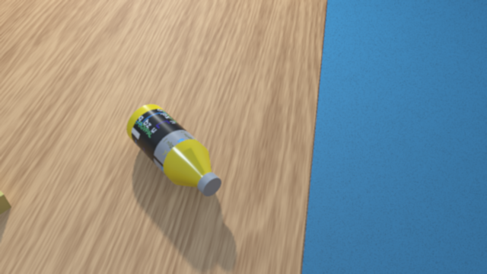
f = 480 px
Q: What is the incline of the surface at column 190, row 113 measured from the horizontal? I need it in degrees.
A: Approx. 0°.
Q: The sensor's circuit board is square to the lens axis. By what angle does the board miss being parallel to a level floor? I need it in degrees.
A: Approx. 46°.
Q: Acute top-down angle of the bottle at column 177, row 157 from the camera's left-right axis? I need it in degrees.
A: Approx. 51°.
